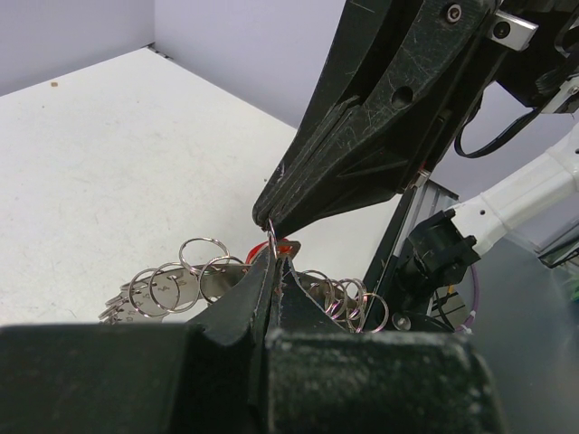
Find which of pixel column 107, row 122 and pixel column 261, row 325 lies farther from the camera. pixel column 107, row 122
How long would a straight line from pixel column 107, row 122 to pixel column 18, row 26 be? about 7.9 inches
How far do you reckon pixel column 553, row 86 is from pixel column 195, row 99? about 27.1 inches
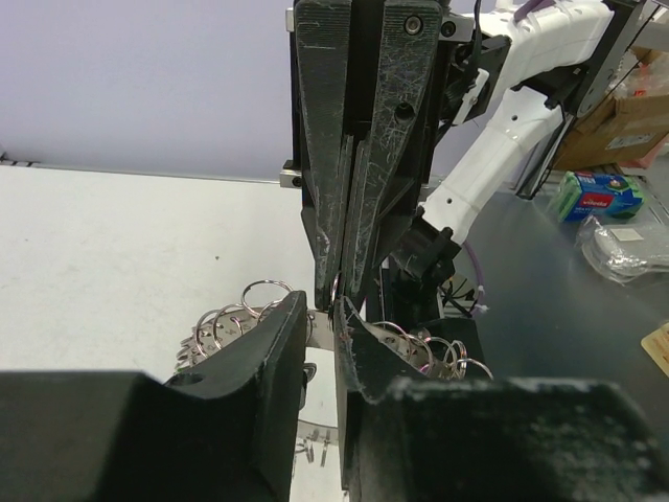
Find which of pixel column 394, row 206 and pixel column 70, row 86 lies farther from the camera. pixel column 70, row 86
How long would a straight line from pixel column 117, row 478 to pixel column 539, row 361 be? about 25.2 inches
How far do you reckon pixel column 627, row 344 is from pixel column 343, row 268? about 24.7 inches
